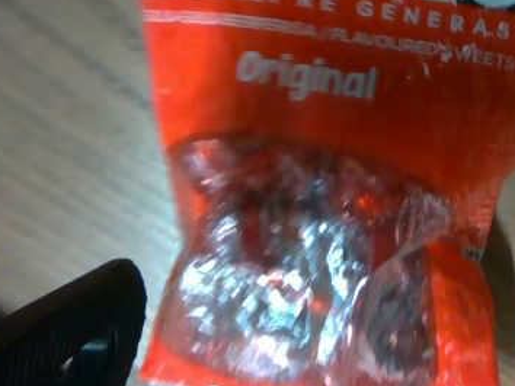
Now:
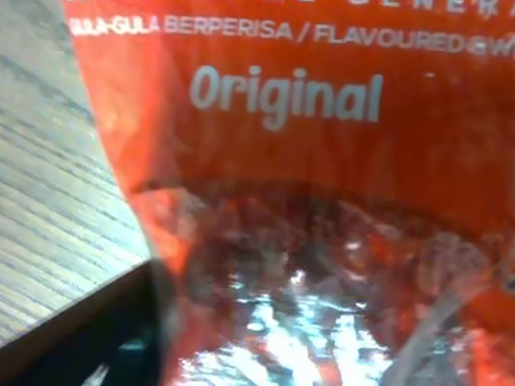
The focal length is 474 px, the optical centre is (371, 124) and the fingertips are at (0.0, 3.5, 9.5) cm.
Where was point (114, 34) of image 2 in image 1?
[180, 23]
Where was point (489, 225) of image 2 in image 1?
[450, 184]
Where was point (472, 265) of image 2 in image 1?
[435, 214]
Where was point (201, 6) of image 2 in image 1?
[251, 8]
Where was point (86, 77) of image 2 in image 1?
[152, 55]
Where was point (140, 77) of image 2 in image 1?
[198, 56]
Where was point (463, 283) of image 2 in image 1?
[428, 227]
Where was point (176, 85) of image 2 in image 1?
[226, 63]
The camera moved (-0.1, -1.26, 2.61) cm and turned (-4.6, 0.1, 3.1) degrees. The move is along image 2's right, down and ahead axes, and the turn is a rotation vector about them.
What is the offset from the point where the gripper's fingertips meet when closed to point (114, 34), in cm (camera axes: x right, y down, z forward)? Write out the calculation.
In image 1: (180, 23)
Lens distortion: small
With the camera's turn undone = (180, 23) rotated by (4.6, -0.1, -3.1) degrees = (169, -7)
Parallax in x = 169 - 114 = 55 px
Pixels from centre = 169 - 371 = -202 px
Depth = (focal length × move right - pixels from centre × move ahead) / parallax = (474 × (-0.1) - (-202) × 2.61) / 55 = (-47.4 - (-527.22)) / 55 = 479.82 / 55 = 8.7 cm
Right of the camera = (x - centre x) × depth / focal length = (114 - 371) × 8.7 / 474 = -4.7 cm
Down from the camera = (y - centre y) × depth / focal length = (34 - 124) × 8.7 / 474 = -1.7 cm
Offset = (right, down, depth) - fingertips = (-4.7, -1.7, 8.7) - (0.0, 3.5, 9.5) = (-4.7, -5.2, -0.8) cm
Between the fingers? no
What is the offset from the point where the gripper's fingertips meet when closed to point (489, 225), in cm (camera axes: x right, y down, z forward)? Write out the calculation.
In image 1: (450, 184)
Lens distortion: small
With the camera's turn undone = (450, 184) rotated by (4.6, -0.1, -3.1) degrees = (451, 141)
Parallax in y = 141 - 225 = -84 px
Pixels from centre = 141 - 124 = 17 px
Depth = (focal length × move down - pixels from centre × move ahead) / parallax = (474 × (-1.26) - 17 × 2.61) / (-84) = (-597.24 - 44.37) / (-84) = -641.61 / (-84) = 7.6 cm
Right of the camera = (x - centre x) × depth / focal length = (489 - 371) × 7.6 / 474 = 1.9 cm
Down from the camera = (y - centre y) × depth / focal length = (225 - 124) × 7.6 / 474 = 1.6 cm
Offset = (right, down, depth) - fingertips = (1.9, 1.6, 7.6) - (0.0, 3.5, 9.5) = (1.9, -1.9, -1.9) cm
Between the fingers? no
